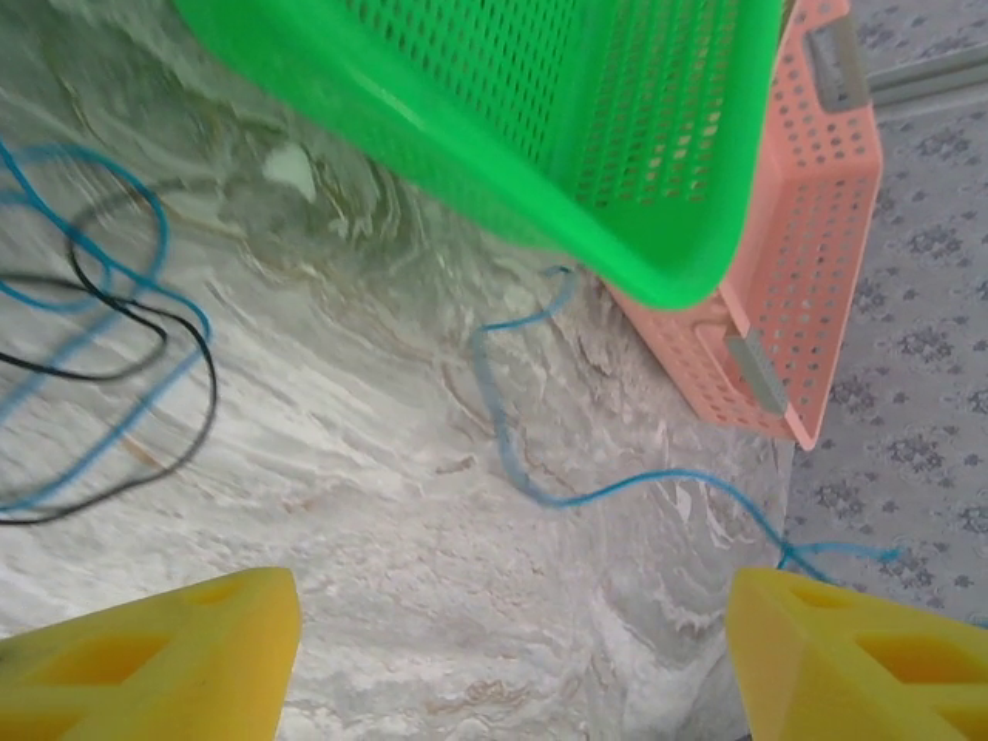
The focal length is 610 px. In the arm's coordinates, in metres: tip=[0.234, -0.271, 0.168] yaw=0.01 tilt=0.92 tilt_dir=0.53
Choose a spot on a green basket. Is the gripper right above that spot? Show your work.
Green basket: pixel (541, 139)
Where the gripper would land: (155, 469)
Error right in the image: about 0.184 m
Error up in the image: about 0.148 m
Image right, in the arm's axes = (cos(yaw), sin(yaw)) = (cos(0.01), sin(0.01)) = (1.000, 0.010)
Image up, in the arm's axes = (-sin(yaw), cos(yaw)) = (-0.010, 1.000)
Move = error right * image right + error up * image up = 0.184 * (1.000, 0.010) + 0.148 * (-0.010, 1.000) = (0.183, 0.150) m
Goal = tip + move = (0.234, -0.271) + (0.183, 0.150) = (0.417, -0.121) m
Length of the move = sqrt(0.183^2 + 0.150^2) = 0.237 m
Lined up (within 0.02 m)? 0.237 >= 0.02, so no
